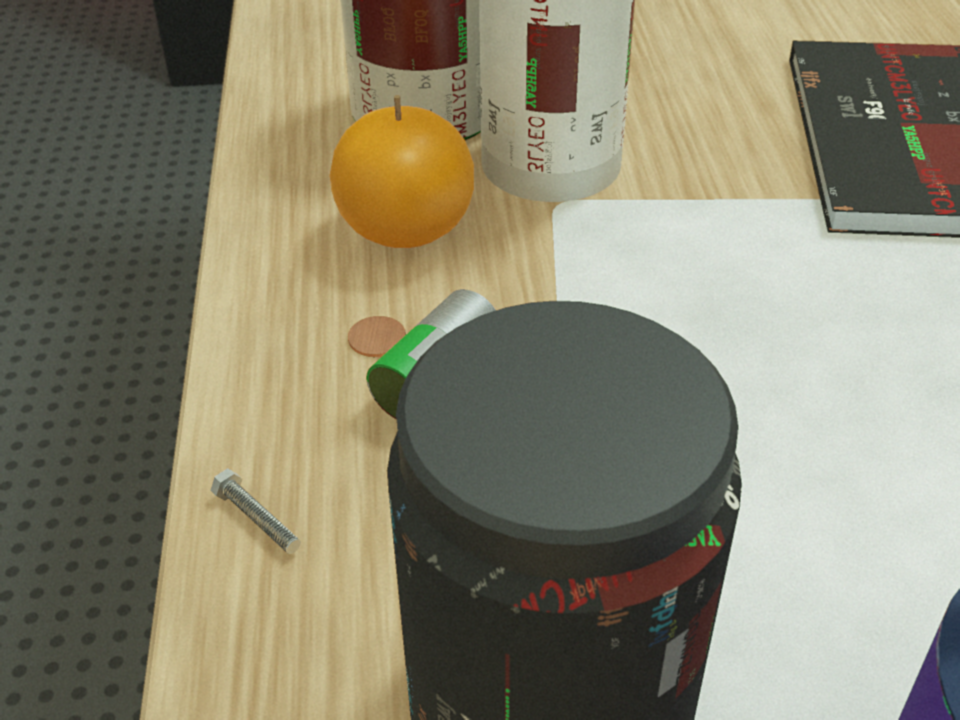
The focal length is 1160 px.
**Question:** What's the depth of the bolt at [253, 509] in this frame, in centimetres?
**Answer:** ~37.8 cm

**Question:** Estimate the real-world distance between the bolt at [253, 509] and point [548, 529]. I need it in centimetres.
**Answer:** ~17.6 cm

**Question:** Camera-to-jar at [561, 516] range, in centimetres?
**Answer:** ~22.9 cm

**Question:** Could you estimate how far point [233, 53] is from the camera, in centimetres?
**Answer:** ~62.1 cm

**Question:** Which is closer to the camera if you compare the coin at [375, 335] and point [548, 529]?
**Answer:** point [548, 529]

